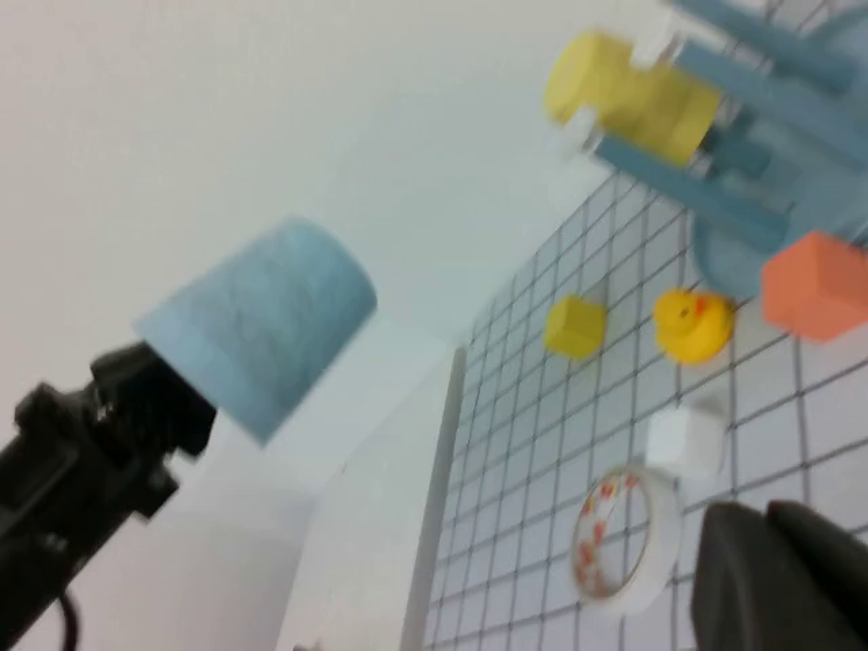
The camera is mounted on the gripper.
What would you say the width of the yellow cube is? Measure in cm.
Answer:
4.1
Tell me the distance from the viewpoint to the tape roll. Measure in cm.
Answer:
46.8
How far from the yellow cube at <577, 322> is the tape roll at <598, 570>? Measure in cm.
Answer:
18.0
